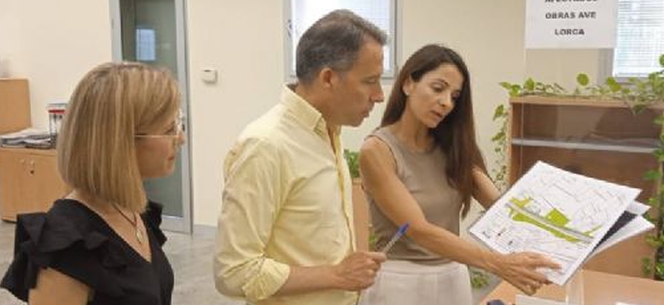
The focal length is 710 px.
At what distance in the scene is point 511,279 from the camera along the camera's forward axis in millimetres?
1777

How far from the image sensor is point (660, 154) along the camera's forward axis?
3.38m

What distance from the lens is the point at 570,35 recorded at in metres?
2.87

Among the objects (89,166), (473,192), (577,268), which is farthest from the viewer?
(473,192)

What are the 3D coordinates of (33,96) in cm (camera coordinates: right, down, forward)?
(-266, -50, 640)

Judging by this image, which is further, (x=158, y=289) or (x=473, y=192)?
(x=473, y=192)

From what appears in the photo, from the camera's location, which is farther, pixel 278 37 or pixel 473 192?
pixel 278 37

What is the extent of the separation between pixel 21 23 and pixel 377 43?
5661 millimetres

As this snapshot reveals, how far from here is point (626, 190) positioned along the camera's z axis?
1737 millimetres

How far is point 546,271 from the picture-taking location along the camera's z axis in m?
1.69

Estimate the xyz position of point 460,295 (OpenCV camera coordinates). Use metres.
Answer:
(0.37, 0.41, 2.01)

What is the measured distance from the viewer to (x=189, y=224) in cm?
569

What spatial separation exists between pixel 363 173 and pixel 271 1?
3.28m

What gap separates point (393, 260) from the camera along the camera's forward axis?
6.62 ft

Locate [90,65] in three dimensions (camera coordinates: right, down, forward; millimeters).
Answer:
(-2022, -730, 6003)

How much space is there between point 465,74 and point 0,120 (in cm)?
538

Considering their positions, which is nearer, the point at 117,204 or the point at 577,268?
the point at 117,204

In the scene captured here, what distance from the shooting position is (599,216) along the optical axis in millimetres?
1682

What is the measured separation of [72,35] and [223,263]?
514cm

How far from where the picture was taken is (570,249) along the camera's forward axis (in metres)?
1.67

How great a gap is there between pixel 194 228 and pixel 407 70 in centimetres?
401

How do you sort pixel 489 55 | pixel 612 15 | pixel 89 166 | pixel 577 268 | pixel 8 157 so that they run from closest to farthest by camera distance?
pixel 89 166 < pixel 577 268 < pixel 612 15 < pixel 489 55 < pixel 8 157

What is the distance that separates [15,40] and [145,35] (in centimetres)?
151
